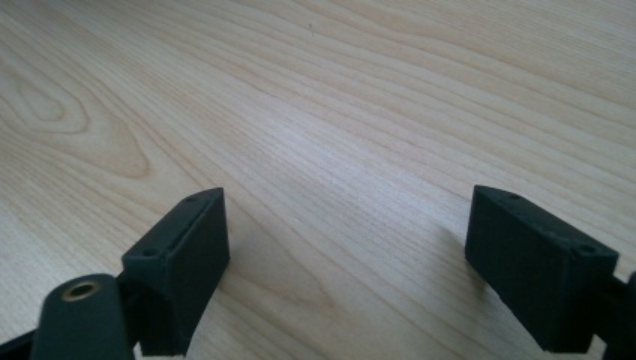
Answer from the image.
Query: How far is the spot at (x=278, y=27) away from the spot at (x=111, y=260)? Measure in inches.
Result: Estimated: 4.9in.
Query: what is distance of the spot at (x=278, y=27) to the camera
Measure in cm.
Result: Maybe 16.0cm.
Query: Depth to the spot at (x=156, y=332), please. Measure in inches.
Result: Maybe 2.5in.
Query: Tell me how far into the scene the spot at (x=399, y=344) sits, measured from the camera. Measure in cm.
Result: It's about 9.1cm away.
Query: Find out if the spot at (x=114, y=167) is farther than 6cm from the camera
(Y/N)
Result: Y
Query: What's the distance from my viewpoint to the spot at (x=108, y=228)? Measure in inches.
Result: It's about 4.3in away.
